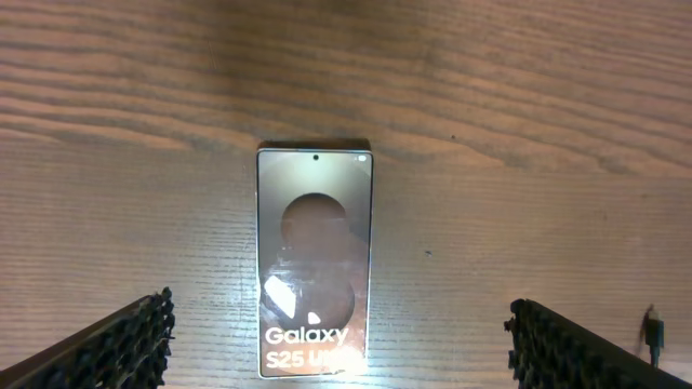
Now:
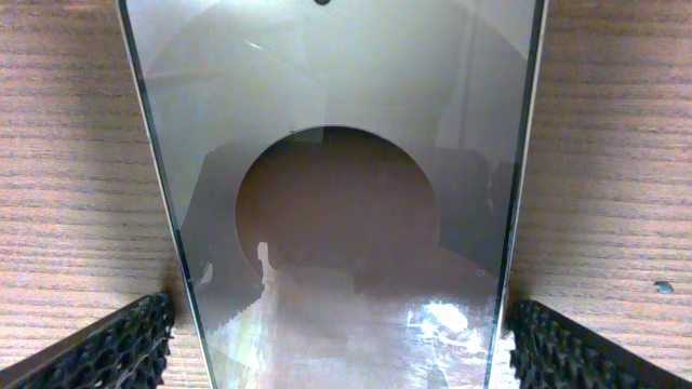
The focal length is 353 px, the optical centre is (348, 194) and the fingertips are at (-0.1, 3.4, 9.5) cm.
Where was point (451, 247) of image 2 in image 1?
[353, 232]
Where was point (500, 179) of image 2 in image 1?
[367, 213]
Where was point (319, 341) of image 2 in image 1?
[306, 273]
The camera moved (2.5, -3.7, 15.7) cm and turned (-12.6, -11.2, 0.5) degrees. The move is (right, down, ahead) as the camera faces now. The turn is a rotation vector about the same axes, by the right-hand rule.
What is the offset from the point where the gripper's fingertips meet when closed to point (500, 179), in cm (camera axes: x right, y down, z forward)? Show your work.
In image 1: (367, 213)
Lens distortion: small
Without the rotation = (367, 213) rotated by (12.6, 11.2, -0.5) degrees = (439, 133)
Disparity in x = 439 − 500 = -61 px
Pixels from centre = 439 − 348 = 91 px
Depth = (focal length × move right − pixels from centre × move ahead) / disparity = (353 × 2.5 − 91 × 15.7) / (-61) = (882.5 − 1428.7) / (-61) = -546.2 / (-61) = 9.0 cm
Right of the camera = (x − centre x) × depth / focal length = (500 − 348) × 9.0 / 353 = 3.9 cm
Down from the camera = (y − centre y) × depth / focal length = (179 − 194) × 9.0 / 353 = -0.4 cm
From the fingertips = (right, down, depth) − fingertips = (3.9, -0.4, 9.0) − (-0.1, 3.4, 9.5) = (4.0, -3.8, -0.5) cm
Would the fingertips close on that exact spot? no
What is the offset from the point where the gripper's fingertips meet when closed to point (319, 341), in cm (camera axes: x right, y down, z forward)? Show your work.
In image 1: (306, 273)
Lens distortion: small
Without the rotation = (306, 273) rotated by (12.6, 11.2, -0.5) degrees = (376, 194)
Disparity in y = 194 − 341 = -147 px
Pixels from centre = 194 − 194 = 0 px
Depth = (focal length × move down − pixels from centre × move ahead) / disparity = (353 × (-3.7) − 0 × 15.7) / (-147) = (-1306.1 − 0) / (-147) = -1306.1 / (-147) = 8.9 cm
Right of the camera = (x − centre x) × depth / focal length = (319 − 348) × 8.9 / 353 = -0.7 cm
Down from the camera = (y − centre y) × depth / focal length = (341 − 194) × 8.9 / 353 = 3.7 cm
From the fingertips = (right, down, depth) − fingertips = (-0.7, 3.7, 8.9) − (-0.1, 3.4, 9.5) = (-0.6, 0.3, -0.6) cm
Would the fingertips close on that exact spot? yes
